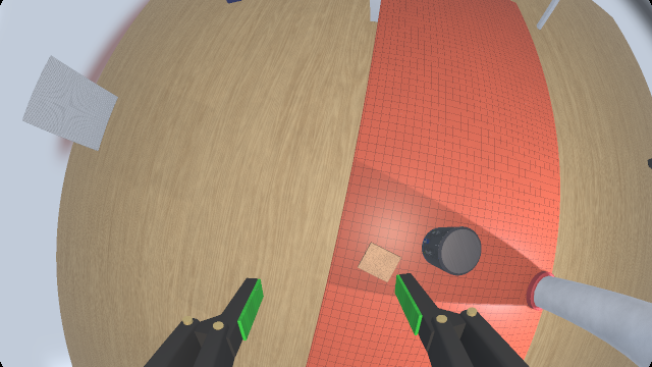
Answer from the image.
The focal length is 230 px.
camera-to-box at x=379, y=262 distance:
0.387 m
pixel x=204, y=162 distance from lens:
1.379 m
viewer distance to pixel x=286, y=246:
1.186 m
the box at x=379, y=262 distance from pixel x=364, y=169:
0.179 m
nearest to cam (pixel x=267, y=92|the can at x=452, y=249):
the can at x=452, y=249
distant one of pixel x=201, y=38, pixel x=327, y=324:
pixel x=201, y=38
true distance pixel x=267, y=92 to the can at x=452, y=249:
1.423 m
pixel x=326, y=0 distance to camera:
1.518 m
